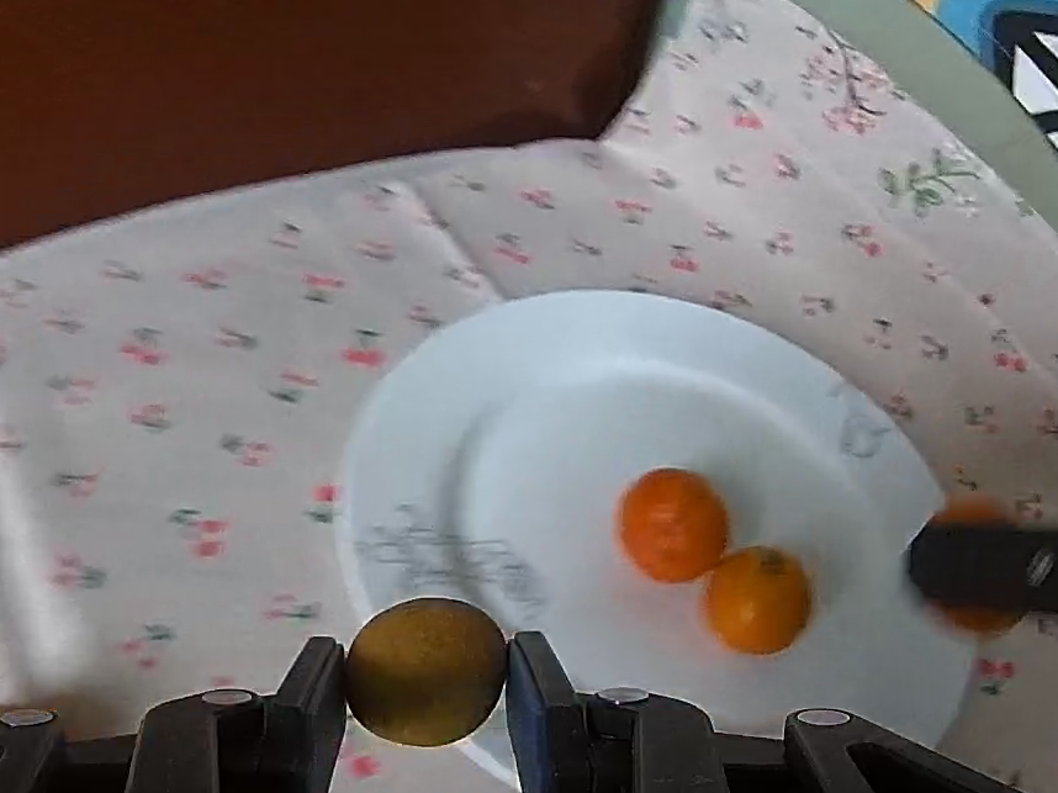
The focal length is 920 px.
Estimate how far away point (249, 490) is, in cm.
27.4
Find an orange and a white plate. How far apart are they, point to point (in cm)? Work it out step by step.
Orange: at (667, 516), depth ≈ 25.2 cm
White plate: at (496, 448), depth ≈ 29.2 cm
Gap across the image ≈ 4.9 cm
Depth gap = 29.2 − 25.2 = 4.0 cm
Total distance = √(gap across the image² + depth gap²) = √(4.9² + 4.0²) = 6.3 cm
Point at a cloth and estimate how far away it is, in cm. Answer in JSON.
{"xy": [51, 470], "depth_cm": 26.8}
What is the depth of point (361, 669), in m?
0.142
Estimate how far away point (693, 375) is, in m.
0.324
